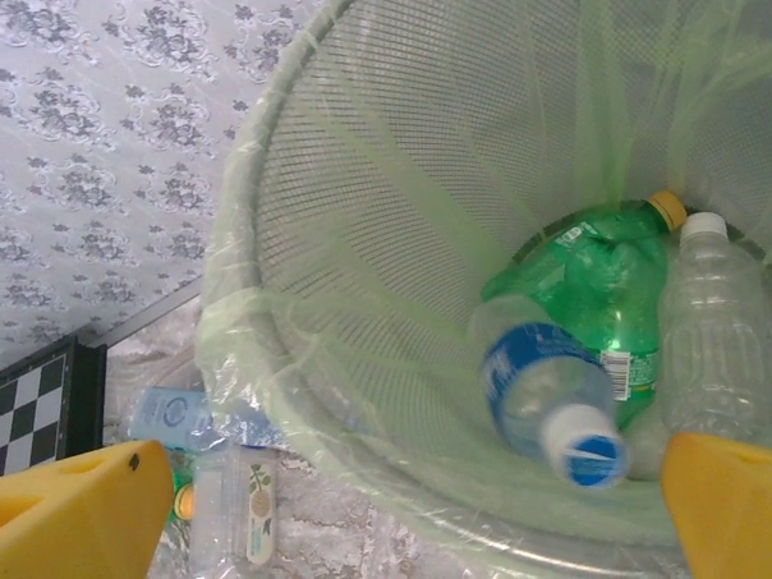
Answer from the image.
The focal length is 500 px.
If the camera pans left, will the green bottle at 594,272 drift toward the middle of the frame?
no

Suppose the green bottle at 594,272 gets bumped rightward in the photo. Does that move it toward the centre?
no

